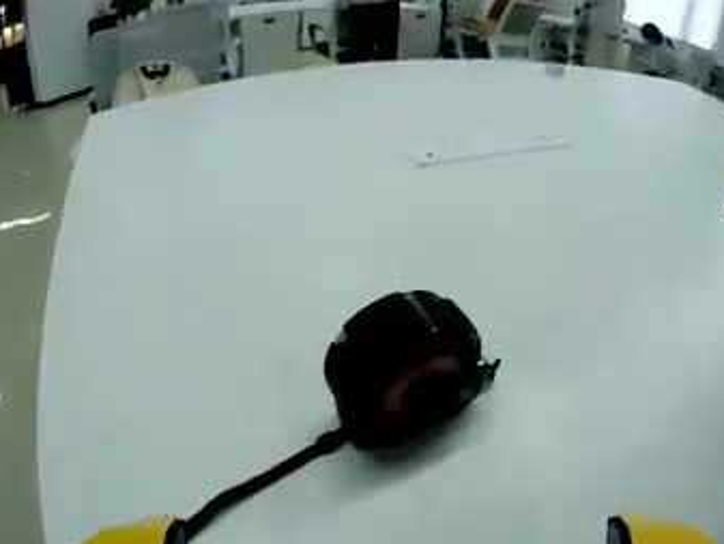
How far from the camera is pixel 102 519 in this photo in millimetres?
210

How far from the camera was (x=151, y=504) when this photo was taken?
22.2 centimetres

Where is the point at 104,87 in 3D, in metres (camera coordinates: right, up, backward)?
(-0.919, 0.651, -1.325)

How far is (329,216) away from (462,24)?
3521 mm

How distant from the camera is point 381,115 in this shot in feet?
2.377

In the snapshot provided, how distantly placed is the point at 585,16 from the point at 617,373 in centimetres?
462.1

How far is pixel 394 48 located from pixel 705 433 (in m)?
3.382

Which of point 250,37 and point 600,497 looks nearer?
point 600,497

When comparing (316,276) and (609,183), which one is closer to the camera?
(316,276)

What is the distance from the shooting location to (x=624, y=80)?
1250 mm

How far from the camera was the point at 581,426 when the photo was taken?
263 millimetres

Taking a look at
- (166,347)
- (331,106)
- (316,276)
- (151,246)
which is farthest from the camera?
(331,106)

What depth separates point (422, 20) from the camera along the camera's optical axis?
340.3cm

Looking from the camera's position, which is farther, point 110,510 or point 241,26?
point 241,26

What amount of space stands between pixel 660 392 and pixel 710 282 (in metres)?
0.203

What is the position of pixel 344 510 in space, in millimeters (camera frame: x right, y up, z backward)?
(-12, -130, -226)

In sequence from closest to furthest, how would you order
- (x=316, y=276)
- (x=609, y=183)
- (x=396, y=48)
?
(x=316, y=276)
(x=609, y=183)
(x=396, y=48)

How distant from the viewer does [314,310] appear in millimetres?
351

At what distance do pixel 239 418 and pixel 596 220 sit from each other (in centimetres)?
43.2

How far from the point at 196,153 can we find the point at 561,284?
1.643ft

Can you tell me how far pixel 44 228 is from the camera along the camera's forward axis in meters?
2.138

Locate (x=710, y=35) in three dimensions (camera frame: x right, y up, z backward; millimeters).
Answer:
(4138, 3060, -3831)

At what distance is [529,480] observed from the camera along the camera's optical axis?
23.5cm
